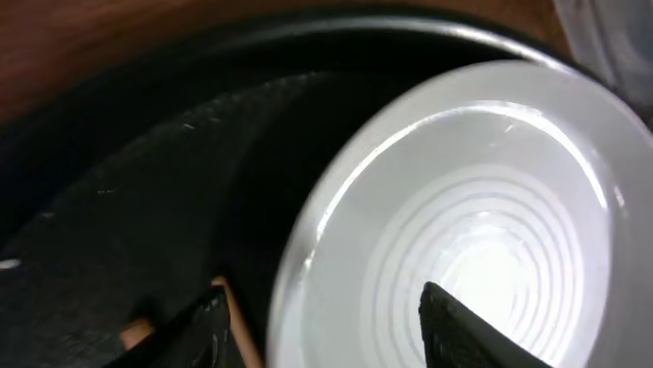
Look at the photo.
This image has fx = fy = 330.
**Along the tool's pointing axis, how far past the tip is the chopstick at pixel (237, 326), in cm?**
1.4 centimetres

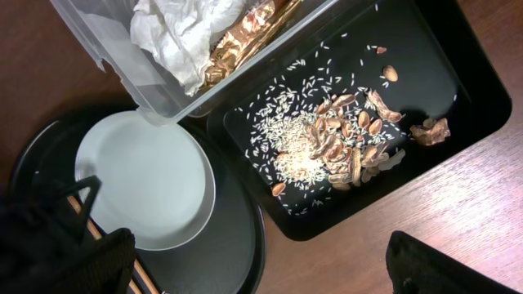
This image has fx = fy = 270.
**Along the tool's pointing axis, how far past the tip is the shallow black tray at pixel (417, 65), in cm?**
24.4 centimetres

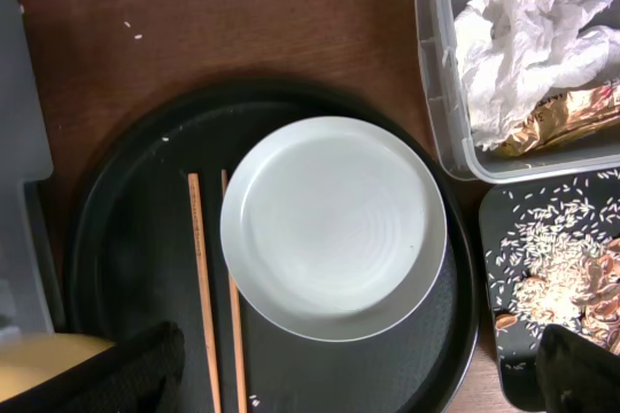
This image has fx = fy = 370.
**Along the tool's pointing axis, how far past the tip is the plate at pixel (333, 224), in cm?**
21.8 centimetres

